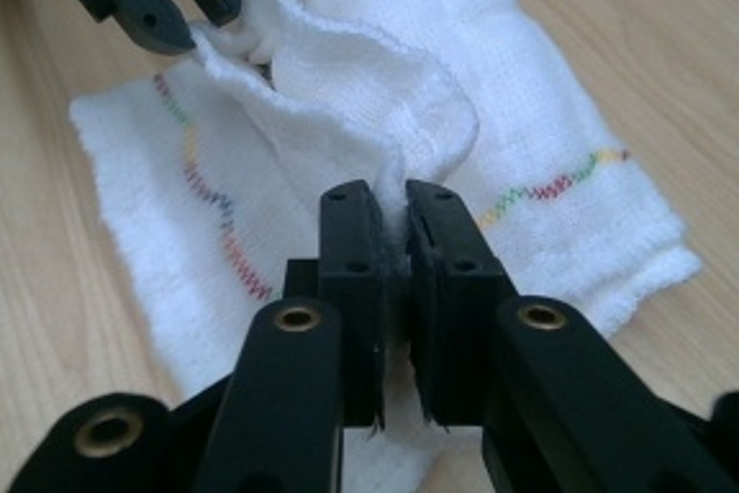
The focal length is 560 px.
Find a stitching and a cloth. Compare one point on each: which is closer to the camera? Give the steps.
Stitching: pixel (211, 196), depth ≈ 16.2 cm
Cloth: pixel (406, 60), depth ≈ 12.5 cm
Compare the depths: 12.5 < 16.2
Answer: cloth
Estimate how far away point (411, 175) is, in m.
0.110
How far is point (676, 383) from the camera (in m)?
0.155
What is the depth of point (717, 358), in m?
0.159
